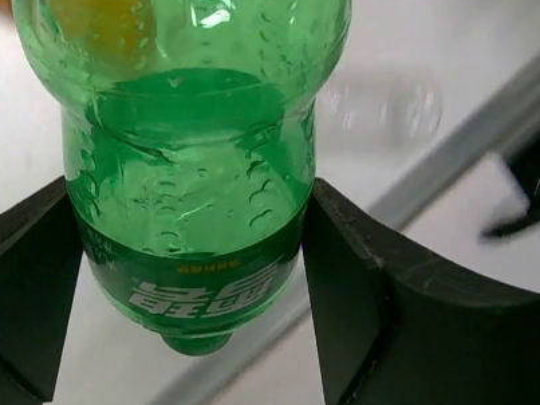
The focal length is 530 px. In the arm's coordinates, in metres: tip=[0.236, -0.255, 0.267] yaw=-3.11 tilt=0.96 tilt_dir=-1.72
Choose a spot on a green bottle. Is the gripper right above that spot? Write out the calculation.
Green bottle: pixel (182, 83)
Spot straight below the gripper: (193, 187)
Gap right in the image ≈ -0.014 m
Gap up in the image ≈ 0.021 m
Image right, in the arm's axes = (cos(yaw), sin(yaw)) = (cos(-3.11), sin(-3.11)) = (-1.000, -0.032)
Image up, in the arm's axes = (-sin(yaw), cos(yaw)) = (0.032, -1.000)
Move = gap right * image right + gap up * image up = -0.014 * (-1.000, -0.032) + 0.021 * (0.032, -1.000) = (0.015, -0.021) m
Goal = tip + move = (0.236, -0.255) + (0.015, -0.021) = (0.251, -0.276) m
Length of the move = sqrt(0.015^2 + (-0.021)^2) = 0.026 m
Lined up (within 0.02 m)? 0.026 >= 0.02, so no
